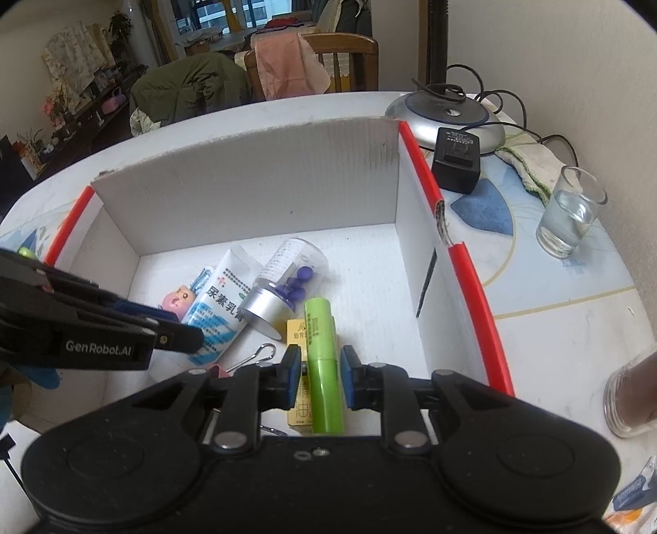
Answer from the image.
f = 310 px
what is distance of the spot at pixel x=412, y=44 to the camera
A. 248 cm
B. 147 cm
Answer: B
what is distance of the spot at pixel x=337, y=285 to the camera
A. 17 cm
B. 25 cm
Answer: B
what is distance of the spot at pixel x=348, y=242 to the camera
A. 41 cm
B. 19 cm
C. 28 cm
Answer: C
